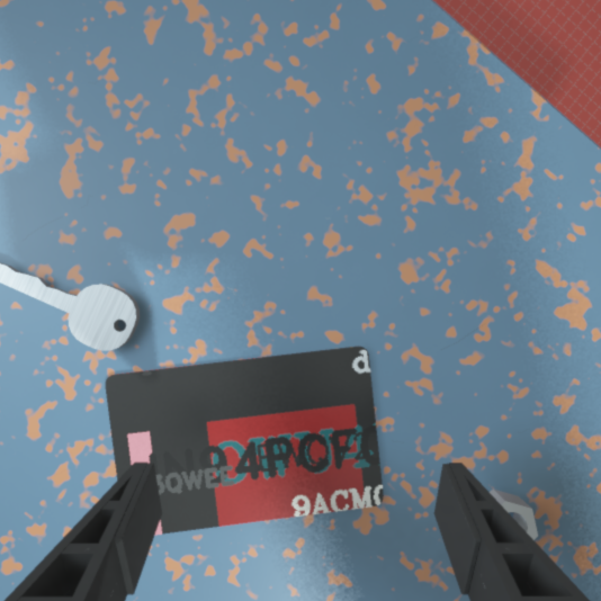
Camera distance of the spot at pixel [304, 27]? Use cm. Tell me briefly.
The spot at pixel [304, 27] appears at a camera distance of 13.8 cm.
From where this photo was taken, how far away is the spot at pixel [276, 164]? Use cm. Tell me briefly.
Looking through the camera, the spot at pixel [276, 164] is about 13.9 cm away.
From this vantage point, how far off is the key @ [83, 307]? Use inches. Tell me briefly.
From the lens, the key @ [83, 307] is about 5.3 in away.
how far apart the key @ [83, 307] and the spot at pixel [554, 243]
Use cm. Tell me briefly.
The key @ [83, 307] and the spot at pixel [554, 243] sit about 15.5 cm from each other.
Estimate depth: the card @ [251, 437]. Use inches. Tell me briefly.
Relative to the camera, the card @ [251, 437] sits at a depth of 5.5 in.
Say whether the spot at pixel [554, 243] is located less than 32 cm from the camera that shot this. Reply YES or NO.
YES
